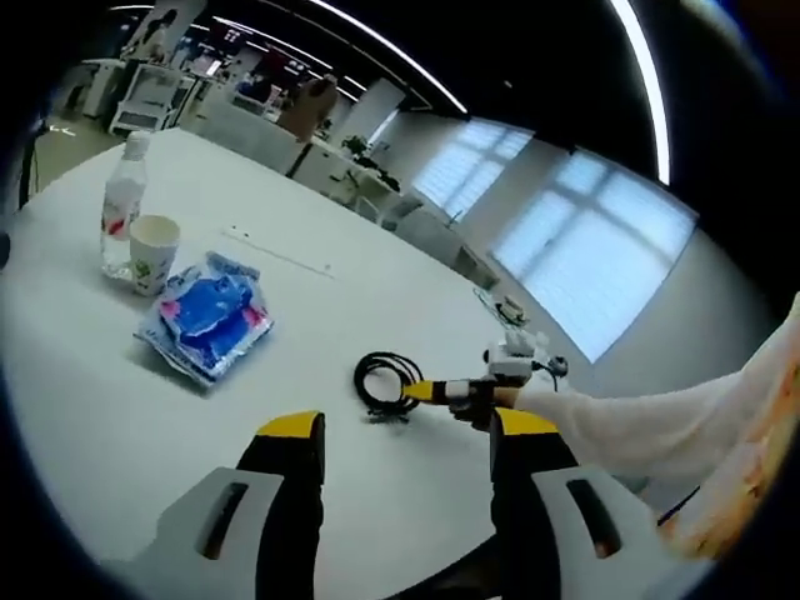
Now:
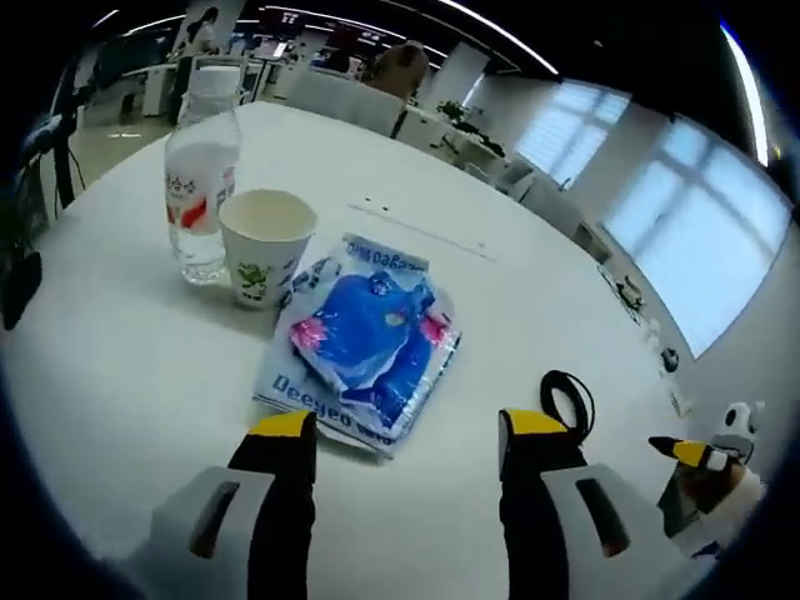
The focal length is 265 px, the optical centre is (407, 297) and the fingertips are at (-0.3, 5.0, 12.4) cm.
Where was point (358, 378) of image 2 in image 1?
[190, 331]
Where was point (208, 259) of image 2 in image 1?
[120, 261]
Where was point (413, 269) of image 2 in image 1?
[247, 276]
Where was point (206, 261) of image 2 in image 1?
[119, 262]
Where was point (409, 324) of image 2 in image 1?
[230, 307]
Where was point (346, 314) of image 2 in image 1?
[194, 299]
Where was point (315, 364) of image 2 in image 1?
[170, 325]
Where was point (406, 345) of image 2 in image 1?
[227, 320]
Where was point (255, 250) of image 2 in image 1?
[146, 252]
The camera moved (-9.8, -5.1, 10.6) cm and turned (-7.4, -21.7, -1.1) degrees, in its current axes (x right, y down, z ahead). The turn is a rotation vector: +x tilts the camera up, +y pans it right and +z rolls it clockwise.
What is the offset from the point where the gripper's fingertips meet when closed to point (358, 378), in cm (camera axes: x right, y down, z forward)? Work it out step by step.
Same point in image 1: (190, 331)
Lens distortion: too large to triangulate
Estimated depth ≈ 16.6 cm
Right of the camera ≈ -3.2 cm
Down from the camera ≈ 5.3 cm
From the fingertips = (right, down, depth) - fingertips = (-3.2, 5.3, 16.6) - (-0.3, 5.0, 12.4) = (-2.9, 0.3, 4.2) cm
If I closed now, would that point be between the fingertips? no
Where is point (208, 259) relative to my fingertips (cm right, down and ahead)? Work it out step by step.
Same point in image 1: (120, 261)
Lens distortion: too large to triangulate
Estimated depth ≈ 16.8 cm
Right of the camera ≈ -16.2 cm
Down from the camera ≈ -3.1 cm
From the fingertips = (right, down, depth) - fingertips = (-16.2, -3.1, 16.8) - (-0.3, 5.0, 12.4) = (-15.9, -8.1, 4.4) cm
If I closed now, would that point be between the fingertips? no
